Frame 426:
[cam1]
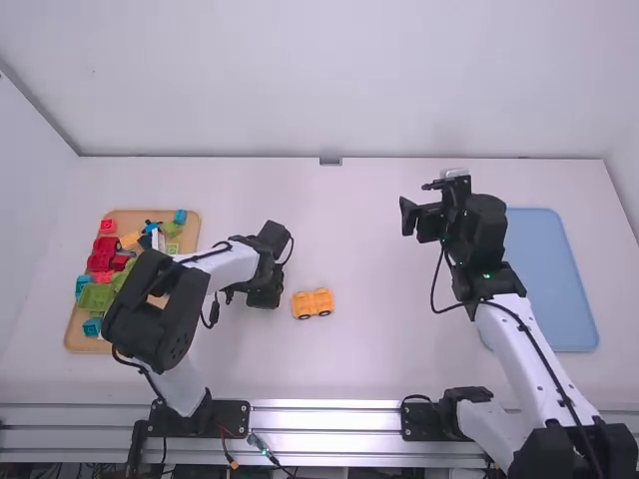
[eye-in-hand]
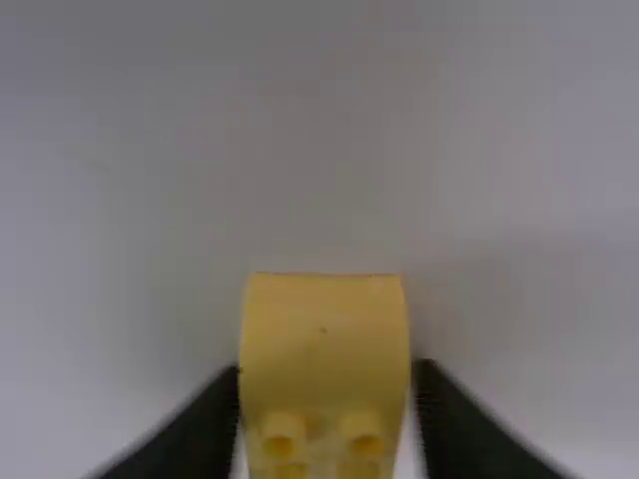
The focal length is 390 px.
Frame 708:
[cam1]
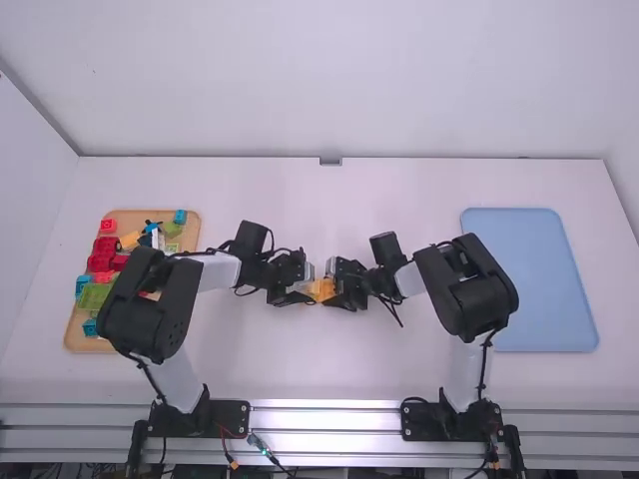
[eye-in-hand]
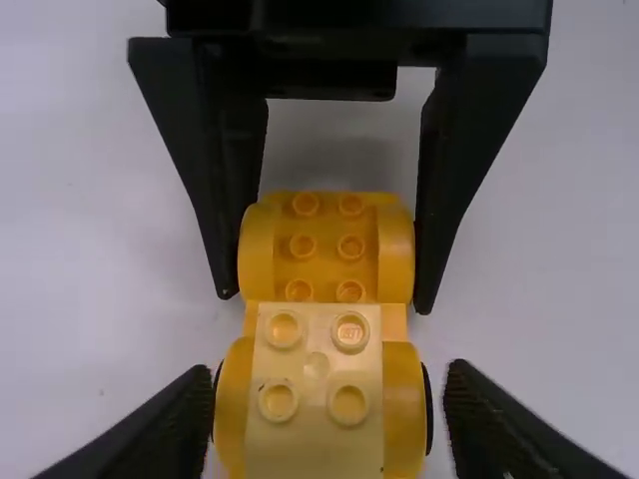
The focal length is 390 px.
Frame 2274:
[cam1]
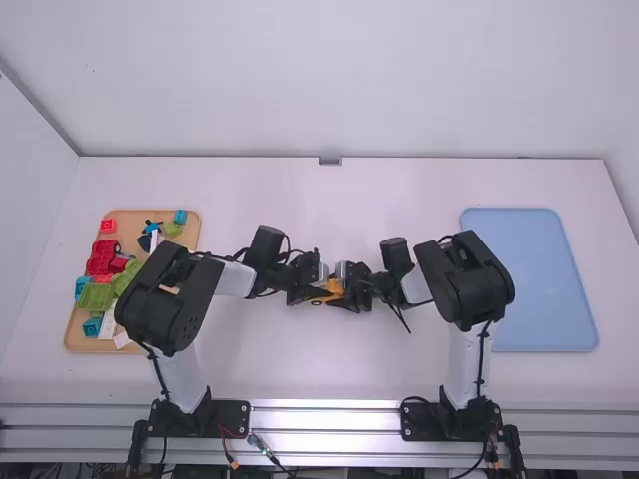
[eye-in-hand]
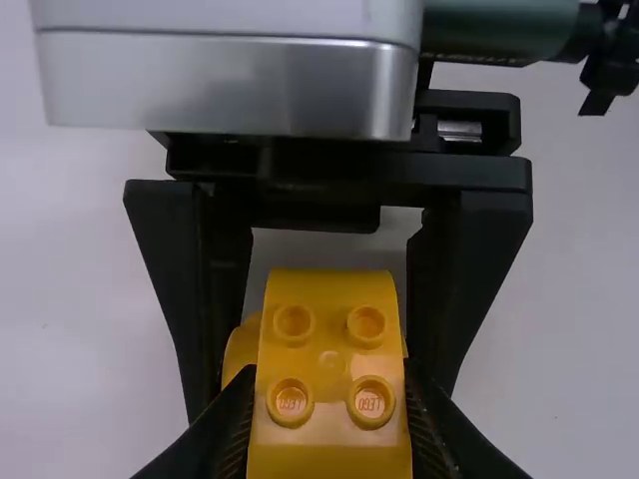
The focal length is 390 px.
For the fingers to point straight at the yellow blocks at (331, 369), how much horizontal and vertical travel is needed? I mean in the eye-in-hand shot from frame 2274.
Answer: 0.0 cm to the right / 1.0 cm up
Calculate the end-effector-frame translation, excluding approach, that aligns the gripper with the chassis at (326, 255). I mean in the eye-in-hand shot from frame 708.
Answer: 0.1 cm to the left / 1.3 cm up
